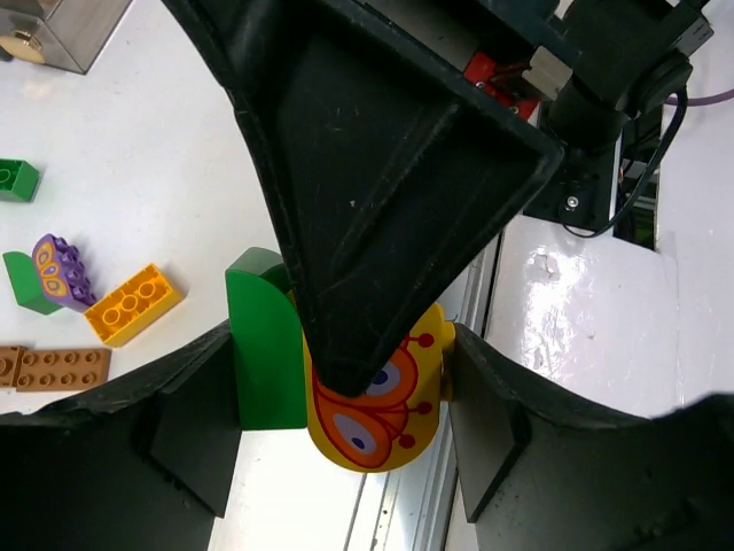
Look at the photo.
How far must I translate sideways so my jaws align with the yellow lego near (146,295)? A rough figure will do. left: 7 inches
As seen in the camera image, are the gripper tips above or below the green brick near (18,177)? below
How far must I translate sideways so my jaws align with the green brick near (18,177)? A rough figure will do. left: 12 inches
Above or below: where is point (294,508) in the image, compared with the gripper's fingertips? below
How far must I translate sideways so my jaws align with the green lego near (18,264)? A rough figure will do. left: 10 inches
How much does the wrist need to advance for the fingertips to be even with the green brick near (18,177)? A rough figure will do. 9 inches
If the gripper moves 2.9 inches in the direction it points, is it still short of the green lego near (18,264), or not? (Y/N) Y
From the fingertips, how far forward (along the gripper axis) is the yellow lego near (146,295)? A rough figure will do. 5 inches
